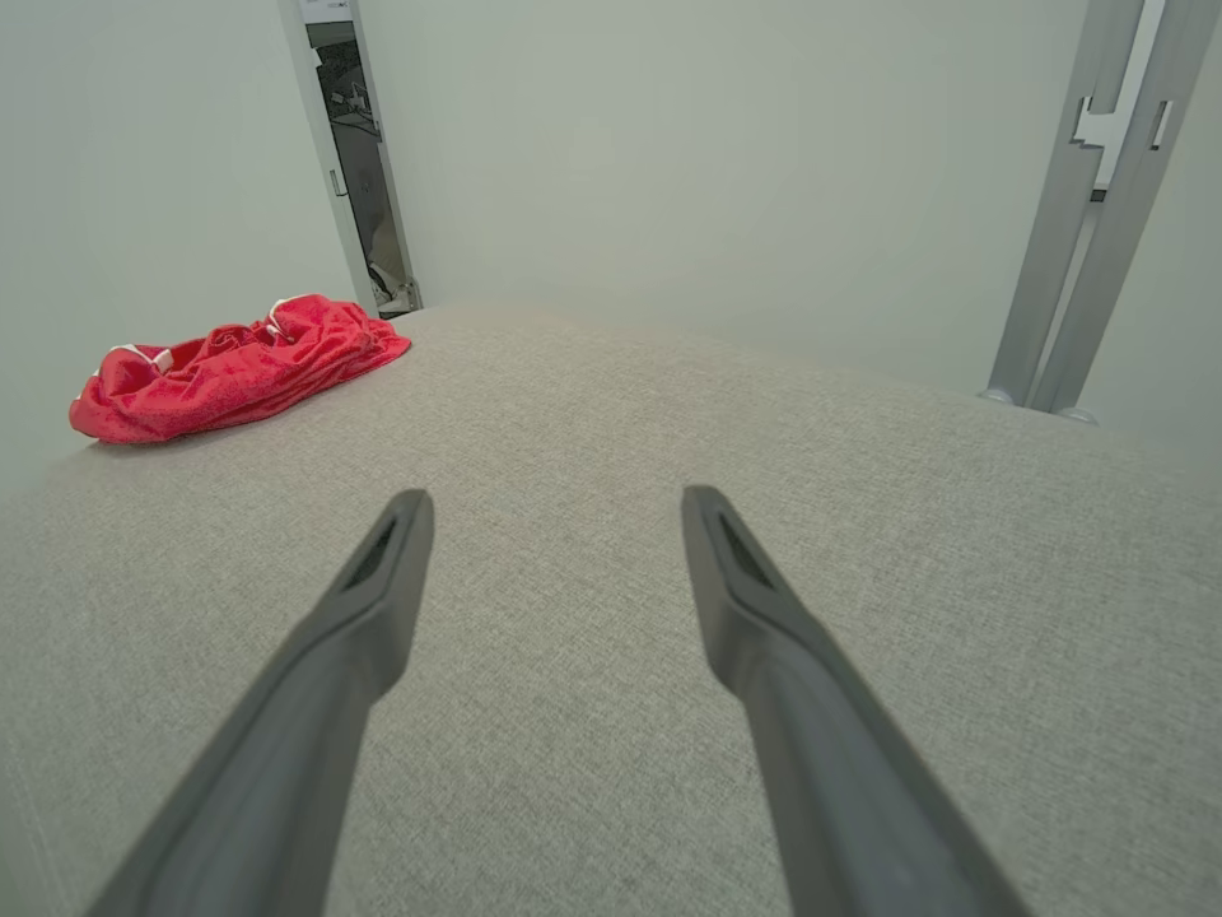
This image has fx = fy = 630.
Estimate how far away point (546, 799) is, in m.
0.196
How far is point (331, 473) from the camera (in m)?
0.372
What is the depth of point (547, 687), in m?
0.227
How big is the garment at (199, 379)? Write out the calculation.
True size ≈ 24.8 cm
Edge pixels: (70, 416), (391, 326)
Size in pixels = sqrt((391 - 70)^2 + (416 - 326)^2) = 333 px
